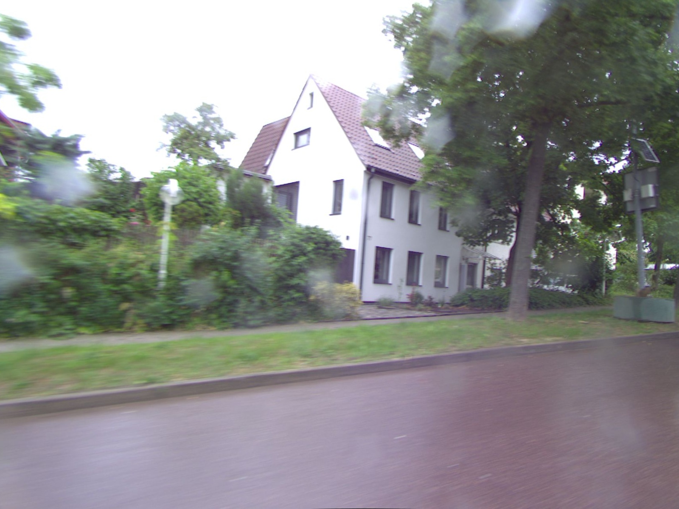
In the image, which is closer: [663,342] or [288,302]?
[663,342]

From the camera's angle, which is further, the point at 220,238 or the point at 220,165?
the point at 220,165

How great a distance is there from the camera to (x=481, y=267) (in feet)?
70.5

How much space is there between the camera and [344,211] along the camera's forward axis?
16460mm

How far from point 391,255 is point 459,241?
507cm

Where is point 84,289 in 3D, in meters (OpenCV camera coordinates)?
(-4.93, 0.66, 8.44)

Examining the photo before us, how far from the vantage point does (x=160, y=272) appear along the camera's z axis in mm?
9251

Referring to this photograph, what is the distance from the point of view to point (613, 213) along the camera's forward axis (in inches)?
701

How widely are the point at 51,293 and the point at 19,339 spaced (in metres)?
0.93

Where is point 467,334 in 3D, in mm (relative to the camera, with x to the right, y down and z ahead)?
(2106, 1260, 6694)

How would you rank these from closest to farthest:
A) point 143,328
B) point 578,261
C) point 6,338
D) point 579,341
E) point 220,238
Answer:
point 579,341
point 6,338
point 143,328
point 220,238
point 578,261

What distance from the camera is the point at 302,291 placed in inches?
427

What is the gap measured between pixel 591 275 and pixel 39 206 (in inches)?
750

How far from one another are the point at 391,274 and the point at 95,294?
11.0m

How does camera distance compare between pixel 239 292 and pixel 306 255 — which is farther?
pixel 306 255

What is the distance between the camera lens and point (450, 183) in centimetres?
775

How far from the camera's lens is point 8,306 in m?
7.77

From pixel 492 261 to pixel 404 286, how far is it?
172 inches

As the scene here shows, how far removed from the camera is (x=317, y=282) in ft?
41.2

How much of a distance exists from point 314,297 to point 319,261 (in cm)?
169

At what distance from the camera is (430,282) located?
61.4 feet

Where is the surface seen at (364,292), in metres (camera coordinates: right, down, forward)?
(0.98, 1.41, 16.14)

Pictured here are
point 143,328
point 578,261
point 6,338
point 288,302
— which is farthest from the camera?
point 578,261
